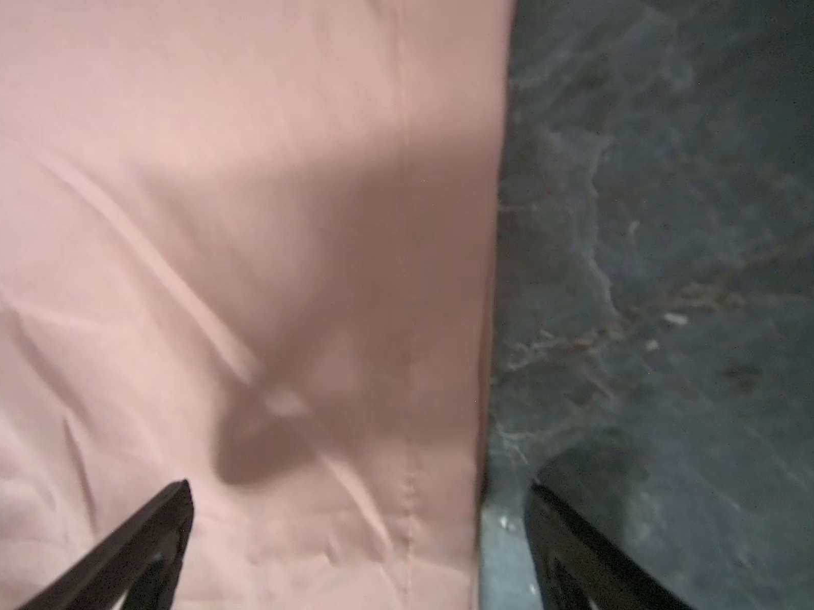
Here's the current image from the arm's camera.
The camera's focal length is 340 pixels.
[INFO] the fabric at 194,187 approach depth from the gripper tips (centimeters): 3.2
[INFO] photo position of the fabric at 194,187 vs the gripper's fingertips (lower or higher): higher
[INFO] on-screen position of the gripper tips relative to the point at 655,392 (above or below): below
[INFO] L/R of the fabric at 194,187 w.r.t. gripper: left
